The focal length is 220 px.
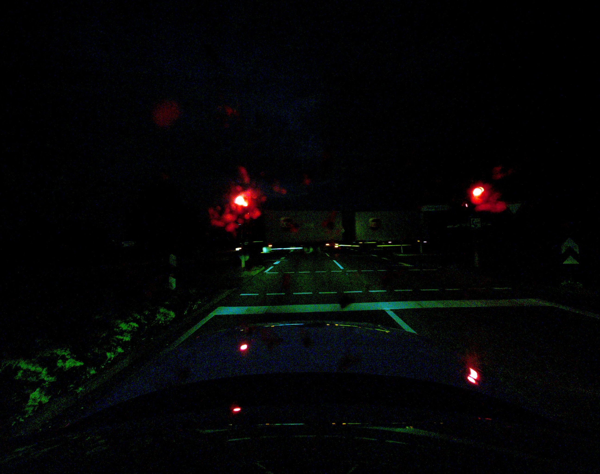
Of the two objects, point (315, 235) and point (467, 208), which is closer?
point (467, 208)

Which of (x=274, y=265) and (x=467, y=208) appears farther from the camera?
(x=274, y=265)

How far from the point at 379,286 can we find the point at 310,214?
14.5 metres

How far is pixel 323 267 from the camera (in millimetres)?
11021

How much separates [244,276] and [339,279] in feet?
12.4

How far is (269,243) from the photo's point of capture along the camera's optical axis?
66.2ft

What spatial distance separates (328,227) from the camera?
69.3ft

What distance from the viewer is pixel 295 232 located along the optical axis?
66.2ft

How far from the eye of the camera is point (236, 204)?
34.6 ft

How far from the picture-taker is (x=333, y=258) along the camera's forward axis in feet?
51.3

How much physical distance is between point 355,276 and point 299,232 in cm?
1222

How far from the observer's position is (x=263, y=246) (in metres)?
19.7

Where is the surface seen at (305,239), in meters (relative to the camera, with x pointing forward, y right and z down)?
(20.43, 0.12, 0.31)

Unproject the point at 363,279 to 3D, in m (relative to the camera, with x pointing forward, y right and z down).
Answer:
(7.82, 2.05, 1.51)

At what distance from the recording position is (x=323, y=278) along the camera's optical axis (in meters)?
8.25

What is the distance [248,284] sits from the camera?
7.48m

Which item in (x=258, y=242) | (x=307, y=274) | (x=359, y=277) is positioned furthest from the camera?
(x=258, y=242)

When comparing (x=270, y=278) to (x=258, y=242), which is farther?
(x=258, y=242)

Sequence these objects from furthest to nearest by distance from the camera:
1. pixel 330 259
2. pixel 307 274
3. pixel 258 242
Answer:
pixel 258 242 → pixel 330 259 → pixel 307 274

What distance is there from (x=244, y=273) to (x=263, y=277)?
107 cm

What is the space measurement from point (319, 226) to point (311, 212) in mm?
1430

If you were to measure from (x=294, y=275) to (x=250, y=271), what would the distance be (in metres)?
2.08

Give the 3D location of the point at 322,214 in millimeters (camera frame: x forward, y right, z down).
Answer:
(21031, 1723, -1943)
